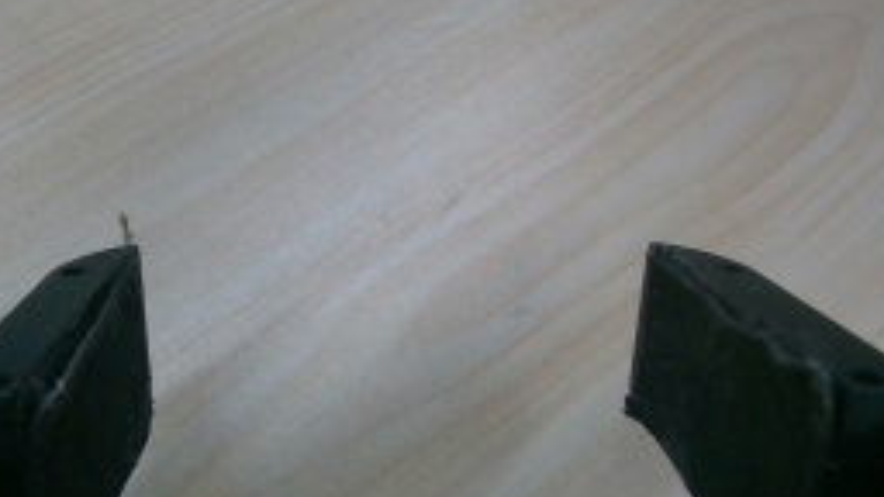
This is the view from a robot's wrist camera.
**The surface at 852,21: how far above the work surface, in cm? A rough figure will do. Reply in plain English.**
Relative to the work surface, the height of the surface at 852,21 is 0 cm.

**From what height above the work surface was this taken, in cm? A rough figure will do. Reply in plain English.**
The lens's height over the work surface is 12 cm.

